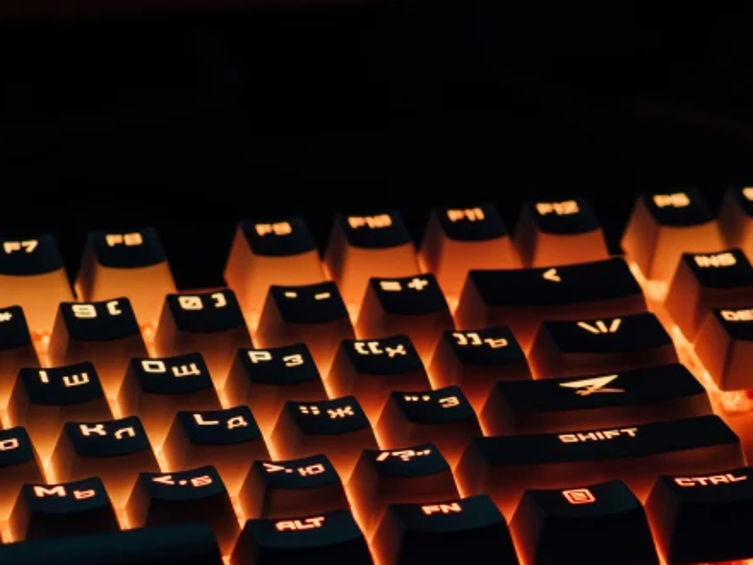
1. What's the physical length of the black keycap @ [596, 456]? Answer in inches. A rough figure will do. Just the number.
2
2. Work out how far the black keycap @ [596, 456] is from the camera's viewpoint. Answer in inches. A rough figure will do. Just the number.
17
